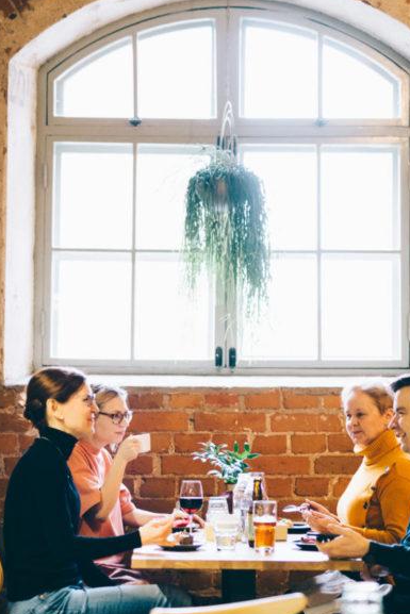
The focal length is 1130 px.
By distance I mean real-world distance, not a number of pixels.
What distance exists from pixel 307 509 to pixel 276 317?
56.0 inches

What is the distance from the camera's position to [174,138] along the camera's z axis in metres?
5.29

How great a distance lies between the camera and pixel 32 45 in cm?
500

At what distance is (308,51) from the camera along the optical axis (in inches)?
212

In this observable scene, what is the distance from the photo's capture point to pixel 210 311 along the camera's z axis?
5.23 m

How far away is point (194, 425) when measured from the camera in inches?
190

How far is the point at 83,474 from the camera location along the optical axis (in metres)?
4.48

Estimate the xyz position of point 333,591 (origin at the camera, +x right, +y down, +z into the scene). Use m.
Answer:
(0.48, 1.07, 4.19)

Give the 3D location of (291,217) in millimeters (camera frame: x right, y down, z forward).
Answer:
(400, -414, 5249)

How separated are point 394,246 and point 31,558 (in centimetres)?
243

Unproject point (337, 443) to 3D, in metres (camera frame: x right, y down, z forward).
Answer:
(0.57, 0.58, 4.82)

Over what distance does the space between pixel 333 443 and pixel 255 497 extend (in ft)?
1.71

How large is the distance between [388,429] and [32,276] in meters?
1.88

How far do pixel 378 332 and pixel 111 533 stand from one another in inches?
64.3

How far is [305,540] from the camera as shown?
13.1ft

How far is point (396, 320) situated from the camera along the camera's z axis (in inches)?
207

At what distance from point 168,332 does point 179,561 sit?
1721 mm

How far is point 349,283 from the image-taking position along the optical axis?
207 inches
